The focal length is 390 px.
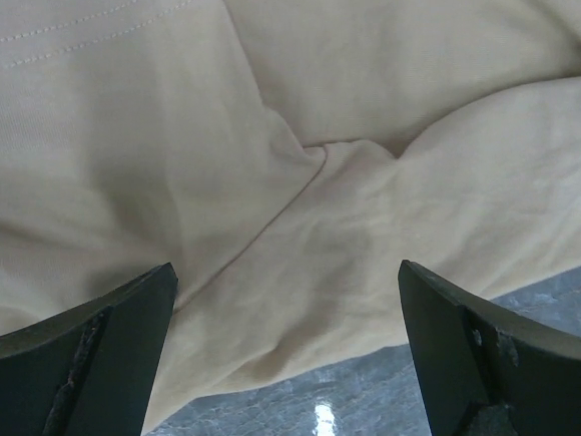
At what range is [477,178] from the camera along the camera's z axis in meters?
0.184

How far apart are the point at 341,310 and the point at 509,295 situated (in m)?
0.095

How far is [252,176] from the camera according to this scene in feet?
0.542

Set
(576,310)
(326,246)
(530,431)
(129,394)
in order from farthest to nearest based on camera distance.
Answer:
1. (576,310)
2. (326,246)
3. (129,394)
4. (530,431)

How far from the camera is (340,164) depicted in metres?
0.167

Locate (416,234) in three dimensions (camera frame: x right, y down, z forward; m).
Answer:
(0.058, 0.007, 0.181)

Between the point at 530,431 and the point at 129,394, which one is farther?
the point at 129,394

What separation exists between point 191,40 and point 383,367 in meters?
0.173

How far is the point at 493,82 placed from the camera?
0.589ft

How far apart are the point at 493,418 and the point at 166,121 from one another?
0.142 m

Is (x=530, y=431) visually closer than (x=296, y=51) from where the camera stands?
Yes

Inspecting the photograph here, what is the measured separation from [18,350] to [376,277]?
0.143 meters

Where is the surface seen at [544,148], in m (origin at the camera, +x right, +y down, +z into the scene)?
(0.122, -0.033, 0.188)

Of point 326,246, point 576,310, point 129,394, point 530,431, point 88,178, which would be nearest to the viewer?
point 530,431

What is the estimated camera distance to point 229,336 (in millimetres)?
170

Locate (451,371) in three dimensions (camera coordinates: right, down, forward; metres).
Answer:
(0.042, 0.040, 0.102)

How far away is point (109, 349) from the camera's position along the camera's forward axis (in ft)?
0.313

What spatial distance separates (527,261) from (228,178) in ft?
0.521

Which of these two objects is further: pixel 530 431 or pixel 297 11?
pixel 297 11

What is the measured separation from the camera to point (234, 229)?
167mm

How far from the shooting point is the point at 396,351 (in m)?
0.197

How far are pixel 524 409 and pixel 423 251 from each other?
11.8 cm

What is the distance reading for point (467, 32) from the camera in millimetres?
172
